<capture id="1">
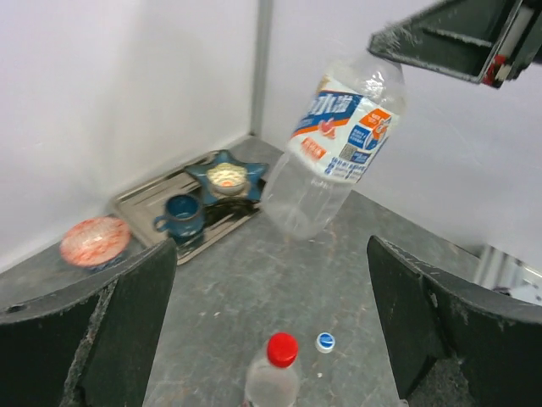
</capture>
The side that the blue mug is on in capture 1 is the left.
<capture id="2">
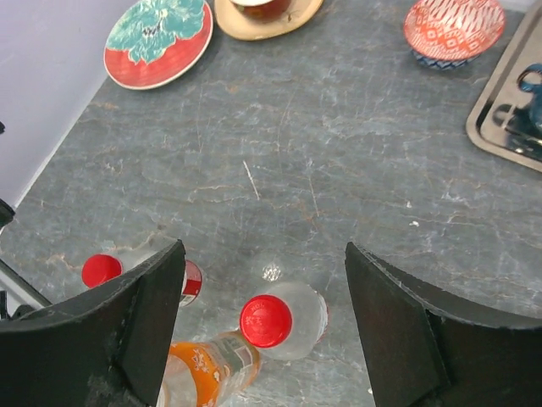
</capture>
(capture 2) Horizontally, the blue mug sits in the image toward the right.
